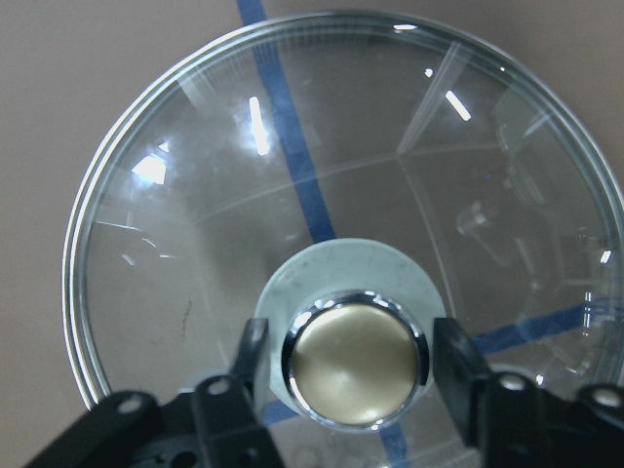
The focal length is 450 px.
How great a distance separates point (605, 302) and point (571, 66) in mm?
101

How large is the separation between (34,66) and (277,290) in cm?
14.1

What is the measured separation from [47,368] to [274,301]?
115 millimetres

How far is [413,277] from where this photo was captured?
0.149m

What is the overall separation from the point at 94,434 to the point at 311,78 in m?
0.156

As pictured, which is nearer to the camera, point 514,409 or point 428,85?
point 514,409

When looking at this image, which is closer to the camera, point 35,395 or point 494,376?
point 494,376

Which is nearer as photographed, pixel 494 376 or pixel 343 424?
pixel 494 376

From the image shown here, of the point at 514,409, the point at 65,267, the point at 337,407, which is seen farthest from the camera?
the point at 65,267

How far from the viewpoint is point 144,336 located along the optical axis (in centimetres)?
20.0

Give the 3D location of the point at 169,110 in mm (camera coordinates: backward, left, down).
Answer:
(-194, 62, -54)

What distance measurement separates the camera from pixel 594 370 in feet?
0.635

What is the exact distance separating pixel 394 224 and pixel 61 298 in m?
0.145

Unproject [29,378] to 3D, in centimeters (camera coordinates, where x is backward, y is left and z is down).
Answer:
(-19.2, 12.1, 6.1)

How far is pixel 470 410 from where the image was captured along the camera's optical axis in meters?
0.109

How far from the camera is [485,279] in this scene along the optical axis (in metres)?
0.200

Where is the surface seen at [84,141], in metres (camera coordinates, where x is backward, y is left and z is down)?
(-0.187, 0.095, -0.039)

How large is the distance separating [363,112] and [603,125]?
10.0 cm

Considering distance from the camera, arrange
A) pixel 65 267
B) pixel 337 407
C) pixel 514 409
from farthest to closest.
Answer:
pixel 65 267
pixel 337 407
pixel 514 409

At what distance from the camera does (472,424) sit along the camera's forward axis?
109mm

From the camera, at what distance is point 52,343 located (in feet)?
0.628

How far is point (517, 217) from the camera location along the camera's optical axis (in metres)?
0.197

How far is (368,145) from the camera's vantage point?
19.8cm
